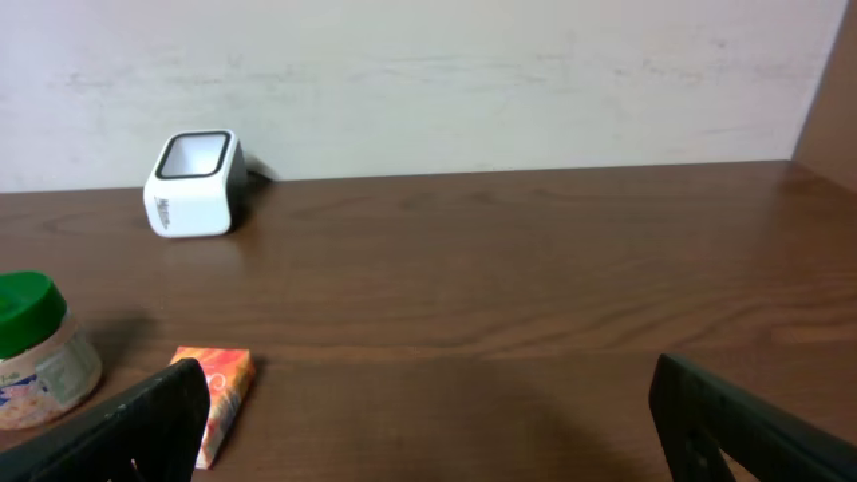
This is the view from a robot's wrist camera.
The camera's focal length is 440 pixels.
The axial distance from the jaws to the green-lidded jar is 5.4 inches.
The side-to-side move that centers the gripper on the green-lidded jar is 9.1 inches left.
